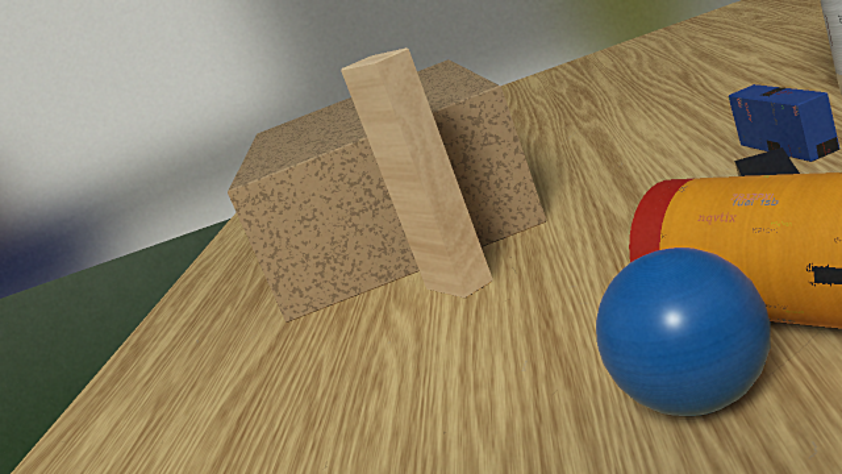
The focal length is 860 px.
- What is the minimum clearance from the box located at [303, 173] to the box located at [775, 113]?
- roughly 0.129 m
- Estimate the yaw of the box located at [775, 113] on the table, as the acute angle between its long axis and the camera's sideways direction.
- roughly 78 degrees
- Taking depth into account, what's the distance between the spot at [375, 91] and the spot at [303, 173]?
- roughly 0.091 m
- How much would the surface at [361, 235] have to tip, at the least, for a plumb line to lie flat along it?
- roughly 0 degrees
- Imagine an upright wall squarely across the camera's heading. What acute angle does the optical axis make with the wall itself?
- roughly 73 degrees
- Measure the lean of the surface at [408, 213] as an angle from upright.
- roughly 0 degrees
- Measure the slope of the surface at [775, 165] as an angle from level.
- roughly 0 degrees
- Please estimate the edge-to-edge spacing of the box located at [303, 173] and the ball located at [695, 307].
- roughly 0.213 m
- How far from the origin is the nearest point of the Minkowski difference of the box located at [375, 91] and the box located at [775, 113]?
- roughly 0.182 m
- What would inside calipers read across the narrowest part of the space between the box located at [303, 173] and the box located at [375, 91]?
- roughly 0.026 m
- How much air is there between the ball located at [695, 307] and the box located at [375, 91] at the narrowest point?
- roughly 0.153 m
